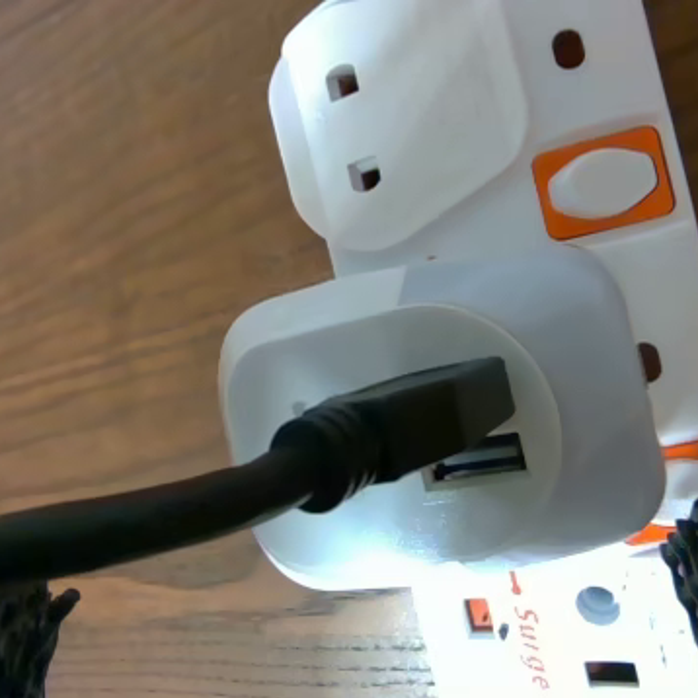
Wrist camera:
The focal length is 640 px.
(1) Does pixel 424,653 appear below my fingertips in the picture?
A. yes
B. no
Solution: A. yes
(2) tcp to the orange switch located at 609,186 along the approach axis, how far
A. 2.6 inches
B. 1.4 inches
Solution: B. 1.4 inches
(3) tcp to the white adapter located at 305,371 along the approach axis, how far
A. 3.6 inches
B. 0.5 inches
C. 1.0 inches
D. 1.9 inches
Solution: B. 0.5 inches
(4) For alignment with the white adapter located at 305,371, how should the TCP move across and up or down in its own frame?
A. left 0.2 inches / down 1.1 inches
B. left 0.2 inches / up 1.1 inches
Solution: B. left 0.2 inches / up 1.1 inches
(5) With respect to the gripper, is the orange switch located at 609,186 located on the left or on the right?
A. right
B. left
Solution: A. right
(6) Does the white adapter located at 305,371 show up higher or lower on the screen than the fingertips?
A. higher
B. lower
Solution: A. higher
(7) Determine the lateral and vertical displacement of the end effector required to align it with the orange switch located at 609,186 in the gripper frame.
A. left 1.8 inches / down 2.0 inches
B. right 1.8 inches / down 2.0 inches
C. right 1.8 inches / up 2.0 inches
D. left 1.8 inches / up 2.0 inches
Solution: C. right 1.8 inches / up 2.0 inches
